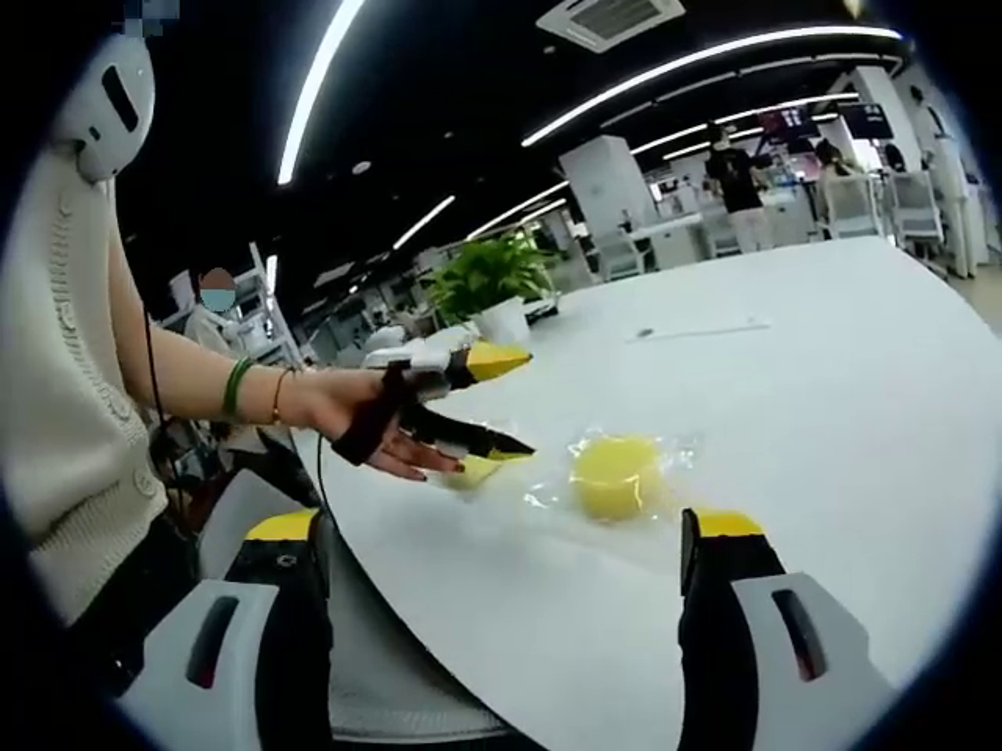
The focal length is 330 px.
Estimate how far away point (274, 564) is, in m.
0.06
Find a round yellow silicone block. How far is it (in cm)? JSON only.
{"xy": [617, 481], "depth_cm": 24.4}
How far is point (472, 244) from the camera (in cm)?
84.7
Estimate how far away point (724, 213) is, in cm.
223.8
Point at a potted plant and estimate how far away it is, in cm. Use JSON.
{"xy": [486, 282], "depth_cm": 83.8}
